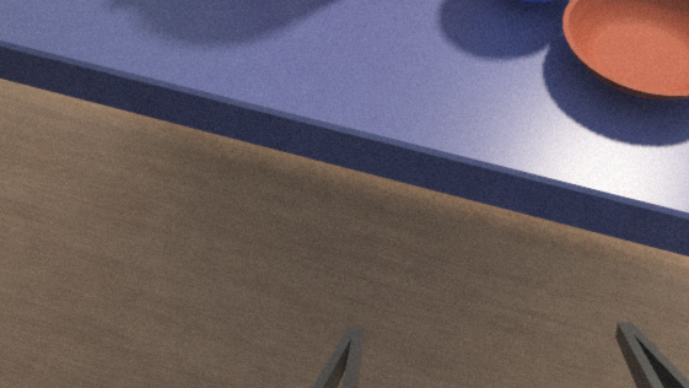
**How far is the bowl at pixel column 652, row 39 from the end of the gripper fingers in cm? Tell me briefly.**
Something like 25 cm.

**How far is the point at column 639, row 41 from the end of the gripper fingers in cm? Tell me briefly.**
Something like 25 cm.

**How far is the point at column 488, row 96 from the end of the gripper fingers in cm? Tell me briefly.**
Something like 19 cm.

